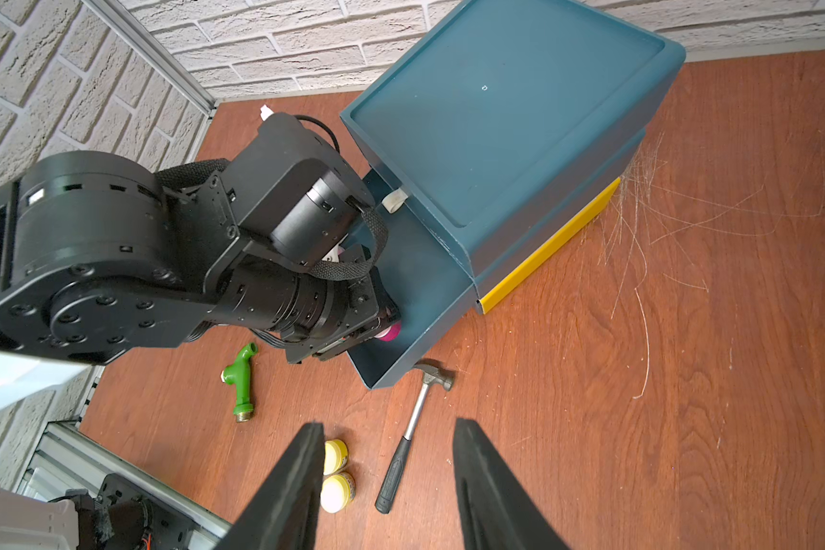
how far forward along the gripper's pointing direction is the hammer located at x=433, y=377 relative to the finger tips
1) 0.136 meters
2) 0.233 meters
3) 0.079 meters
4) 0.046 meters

2) 0.233 meters

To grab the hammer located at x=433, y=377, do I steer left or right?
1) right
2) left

1) right

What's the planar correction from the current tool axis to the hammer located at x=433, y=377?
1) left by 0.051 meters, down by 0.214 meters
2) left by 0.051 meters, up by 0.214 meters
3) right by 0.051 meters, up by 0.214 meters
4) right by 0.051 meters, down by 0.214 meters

4) right by 0.051 meters, down by 0.214 meters

